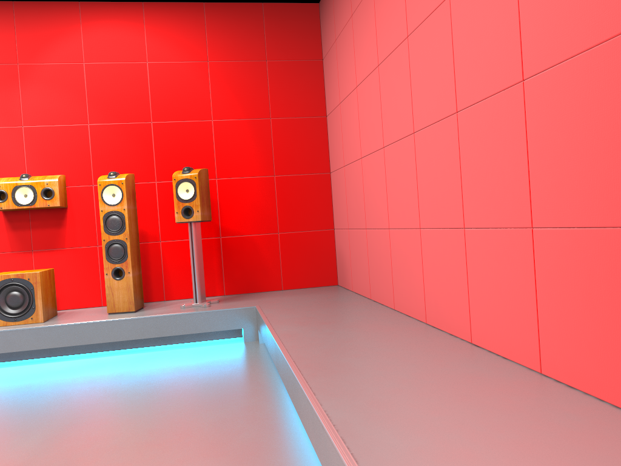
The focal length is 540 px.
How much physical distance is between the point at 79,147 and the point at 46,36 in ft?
3.02

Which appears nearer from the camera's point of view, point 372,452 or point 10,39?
point 372,452

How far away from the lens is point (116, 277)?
3.95 metres

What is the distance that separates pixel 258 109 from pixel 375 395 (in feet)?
11.1

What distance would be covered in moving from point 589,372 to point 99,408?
2139 mm

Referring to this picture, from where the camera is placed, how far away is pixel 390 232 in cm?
329

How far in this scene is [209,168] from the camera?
458 cm

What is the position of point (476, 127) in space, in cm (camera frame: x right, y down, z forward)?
(67, -42, 215)

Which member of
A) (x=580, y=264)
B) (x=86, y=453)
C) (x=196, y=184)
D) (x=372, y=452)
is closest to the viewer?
(x=372, y=452)

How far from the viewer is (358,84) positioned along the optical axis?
3728mm

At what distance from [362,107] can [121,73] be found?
211cm

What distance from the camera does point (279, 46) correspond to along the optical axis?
4.68 meters

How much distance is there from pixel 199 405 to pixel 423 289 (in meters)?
1.26

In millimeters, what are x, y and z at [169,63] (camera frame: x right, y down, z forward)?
(-1184, -1423, 4514)

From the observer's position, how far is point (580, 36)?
1.53 m

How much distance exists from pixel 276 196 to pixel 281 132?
21.9 inches

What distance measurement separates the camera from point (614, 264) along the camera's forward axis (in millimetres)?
1467

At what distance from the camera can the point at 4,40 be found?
4.28 metres

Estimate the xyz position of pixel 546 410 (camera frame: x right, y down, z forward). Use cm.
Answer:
(66, 50, 151)

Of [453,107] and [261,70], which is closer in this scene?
[453,107]

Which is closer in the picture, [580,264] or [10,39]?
[580,264]

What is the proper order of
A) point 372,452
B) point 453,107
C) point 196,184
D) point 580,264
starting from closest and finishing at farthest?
1. point 372,452
2. point 580,264
3. point 453,107
4. point 196,184

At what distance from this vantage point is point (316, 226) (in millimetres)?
4749
